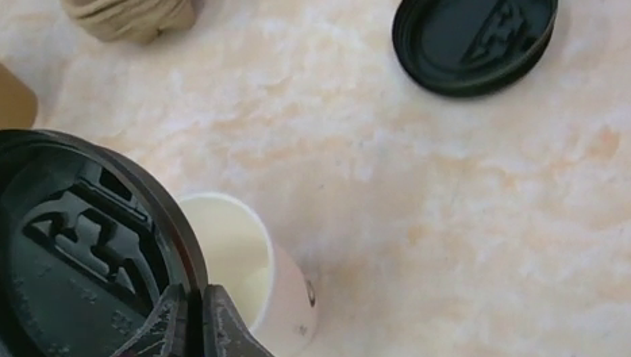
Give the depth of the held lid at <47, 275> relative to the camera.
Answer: 0.16m
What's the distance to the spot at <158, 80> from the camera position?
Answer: 0.49m
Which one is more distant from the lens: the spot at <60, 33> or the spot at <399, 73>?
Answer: the spot at <60, 33>
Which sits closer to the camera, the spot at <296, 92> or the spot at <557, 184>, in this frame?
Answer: the spot at <557, 184>
